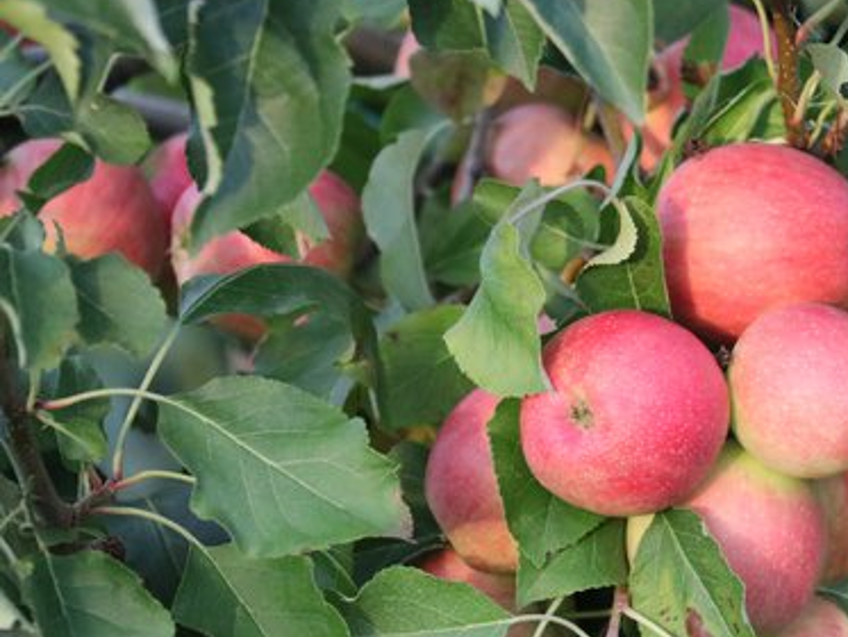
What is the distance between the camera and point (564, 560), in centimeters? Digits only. 79.2
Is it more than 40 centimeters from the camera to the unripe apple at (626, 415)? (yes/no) yes
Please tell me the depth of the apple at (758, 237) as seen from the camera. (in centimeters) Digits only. 79.7
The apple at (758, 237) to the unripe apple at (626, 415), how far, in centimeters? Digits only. 7.8
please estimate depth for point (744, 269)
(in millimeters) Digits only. 800
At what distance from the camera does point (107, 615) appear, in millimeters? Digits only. 739
